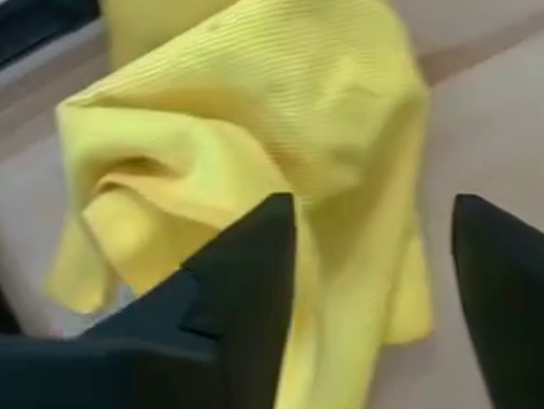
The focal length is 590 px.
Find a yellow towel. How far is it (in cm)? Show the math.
Location: (261, 98)
Opposite edges: (68, 171), (414, 189)
Apparent span = sqrt((414 - 68)**2 + (189 - 171)**2) = 346 px
True span ~ 13.4 cm
Distance from the camera = focal length * true span / apparent span = 590 * 13.4 / 346 = 22.8 cm
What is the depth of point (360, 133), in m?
0.218
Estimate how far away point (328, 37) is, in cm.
21.5
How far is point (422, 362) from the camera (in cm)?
26.8
